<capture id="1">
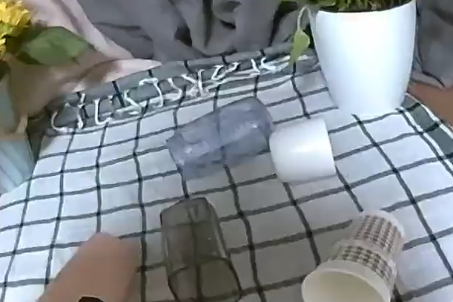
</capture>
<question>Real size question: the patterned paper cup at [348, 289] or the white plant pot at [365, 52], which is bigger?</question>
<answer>the white plant pot</answer>
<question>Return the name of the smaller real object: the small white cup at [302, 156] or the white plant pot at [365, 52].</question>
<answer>the small white cup</answer>
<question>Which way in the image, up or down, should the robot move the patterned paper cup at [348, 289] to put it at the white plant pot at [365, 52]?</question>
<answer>up</answer>
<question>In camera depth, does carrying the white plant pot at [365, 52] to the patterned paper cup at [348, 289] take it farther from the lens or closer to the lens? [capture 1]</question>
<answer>closer</answer>
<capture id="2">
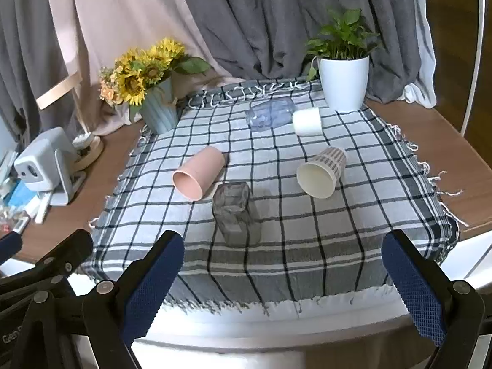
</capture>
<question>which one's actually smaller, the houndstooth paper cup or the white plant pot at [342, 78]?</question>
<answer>the houndstooth paper cup</answer>
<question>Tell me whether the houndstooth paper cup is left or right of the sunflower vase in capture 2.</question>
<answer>right</answer>
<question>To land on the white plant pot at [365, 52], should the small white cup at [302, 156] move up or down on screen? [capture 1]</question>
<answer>up</answer>
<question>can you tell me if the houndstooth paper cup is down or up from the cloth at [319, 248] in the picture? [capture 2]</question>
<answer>up</answer>
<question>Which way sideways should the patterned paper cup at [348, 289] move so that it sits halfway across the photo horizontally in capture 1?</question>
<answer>left</answer>
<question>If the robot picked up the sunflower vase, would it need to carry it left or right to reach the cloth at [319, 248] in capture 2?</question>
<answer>right</answer>
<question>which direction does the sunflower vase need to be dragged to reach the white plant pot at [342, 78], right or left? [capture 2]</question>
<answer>right</answer>
